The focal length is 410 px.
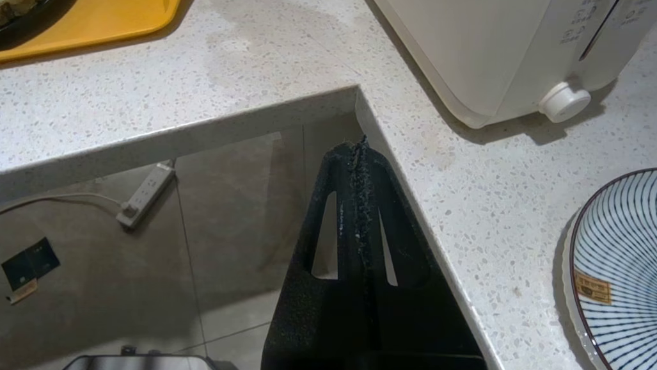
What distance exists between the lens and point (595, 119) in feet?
1.123

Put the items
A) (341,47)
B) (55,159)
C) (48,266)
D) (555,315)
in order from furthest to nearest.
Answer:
(48,266) → (341,47) → (55,159) → (555,315)

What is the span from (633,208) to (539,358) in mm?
125

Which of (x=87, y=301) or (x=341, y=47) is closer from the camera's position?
(x=341, y=47)

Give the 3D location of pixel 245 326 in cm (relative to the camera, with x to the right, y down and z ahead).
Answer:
(-21.6, 36.7, 106.6)

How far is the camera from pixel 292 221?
122.5 centimetres

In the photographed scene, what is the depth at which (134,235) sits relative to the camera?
118.3cm

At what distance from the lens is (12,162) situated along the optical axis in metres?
0.299

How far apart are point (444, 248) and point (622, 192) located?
12.4 centimetres

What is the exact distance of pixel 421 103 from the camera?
1.126ft

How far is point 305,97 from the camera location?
0.344 metres

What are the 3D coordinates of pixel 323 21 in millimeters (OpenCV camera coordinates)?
(-5, -153, 387)

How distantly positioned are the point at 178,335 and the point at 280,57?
915mm

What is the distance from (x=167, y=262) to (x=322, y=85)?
3.159 ft

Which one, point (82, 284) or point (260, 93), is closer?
point (260, 93)

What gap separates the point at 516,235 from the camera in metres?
0.289

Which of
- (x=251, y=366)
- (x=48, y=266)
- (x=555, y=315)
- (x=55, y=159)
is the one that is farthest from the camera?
(x=48, y=266)

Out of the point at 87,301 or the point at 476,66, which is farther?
the point at 87,301

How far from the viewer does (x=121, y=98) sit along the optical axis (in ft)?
1.089

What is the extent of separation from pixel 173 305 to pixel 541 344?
40.11 inches

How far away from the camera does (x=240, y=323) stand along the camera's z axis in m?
1.070

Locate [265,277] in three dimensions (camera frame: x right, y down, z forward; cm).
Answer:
(-17.5, 25.4, 113.5)

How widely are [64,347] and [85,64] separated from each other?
0.969 m
